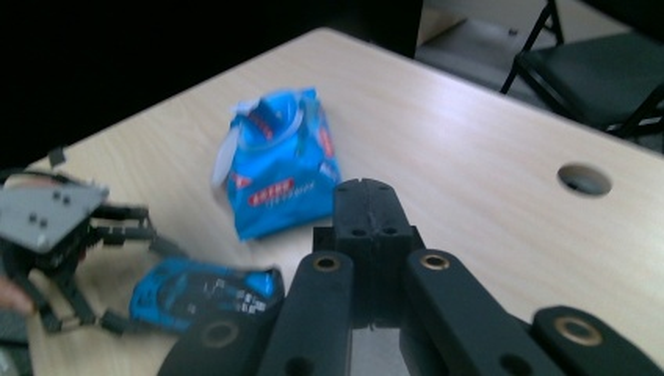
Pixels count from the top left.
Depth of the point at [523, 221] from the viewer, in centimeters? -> The point at [523, 221] sits about 33.3 cm away.
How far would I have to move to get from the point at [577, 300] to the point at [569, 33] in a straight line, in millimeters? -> The distance is about 1465 mm.
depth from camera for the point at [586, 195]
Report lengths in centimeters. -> The point at [586, 195] sits about 34.5 cm away.
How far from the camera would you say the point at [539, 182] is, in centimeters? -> I'd say 36.3 cm.
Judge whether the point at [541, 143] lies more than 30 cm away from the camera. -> Yes.
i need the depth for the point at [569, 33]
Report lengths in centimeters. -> Its depth is about 133.3 cm.
